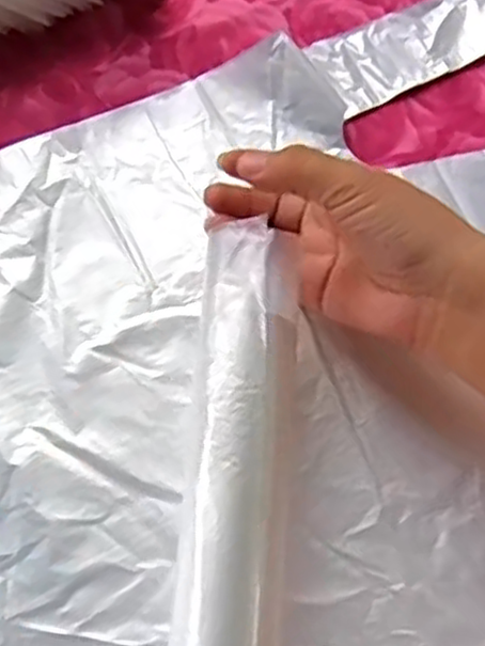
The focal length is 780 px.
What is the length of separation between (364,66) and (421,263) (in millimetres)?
163

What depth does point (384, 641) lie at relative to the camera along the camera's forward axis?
31.9 centimetres

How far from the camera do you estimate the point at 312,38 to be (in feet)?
1.386

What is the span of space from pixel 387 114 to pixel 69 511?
0.252 meters

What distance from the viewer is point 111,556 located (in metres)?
0.331

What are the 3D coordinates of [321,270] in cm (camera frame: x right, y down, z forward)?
(3.6, -2.4, 35.2)

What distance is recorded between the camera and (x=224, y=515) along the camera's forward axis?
0.289 meters

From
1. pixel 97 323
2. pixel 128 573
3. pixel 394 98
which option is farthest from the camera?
pixel 394 98

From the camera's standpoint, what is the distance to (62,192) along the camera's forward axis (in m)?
0.389

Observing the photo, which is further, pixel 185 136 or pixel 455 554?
pixel 185 136

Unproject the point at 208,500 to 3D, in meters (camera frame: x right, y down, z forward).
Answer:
(-0.012, 0.065, 0.289)

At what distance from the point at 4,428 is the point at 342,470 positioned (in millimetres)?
150

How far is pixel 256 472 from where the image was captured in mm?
295

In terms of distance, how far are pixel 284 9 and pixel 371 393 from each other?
222mm

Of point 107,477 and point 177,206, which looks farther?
point 177,206

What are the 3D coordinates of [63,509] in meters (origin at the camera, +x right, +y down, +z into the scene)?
(-0.076, 0.079, 0.336)

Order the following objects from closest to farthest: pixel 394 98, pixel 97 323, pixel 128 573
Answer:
1. pixel 128 573
2. pixel 97 323
3. pixel 394 98

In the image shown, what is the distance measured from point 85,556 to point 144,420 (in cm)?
6.2

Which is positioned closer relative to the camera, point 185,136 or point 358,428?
point 358,428

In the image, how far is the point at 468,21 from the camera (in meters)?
0.419

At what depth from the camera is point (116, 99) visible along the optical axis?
1.337 feet

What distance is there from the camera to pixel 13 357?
0.359m

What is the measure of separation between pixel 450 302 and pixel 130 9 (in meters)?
0.255
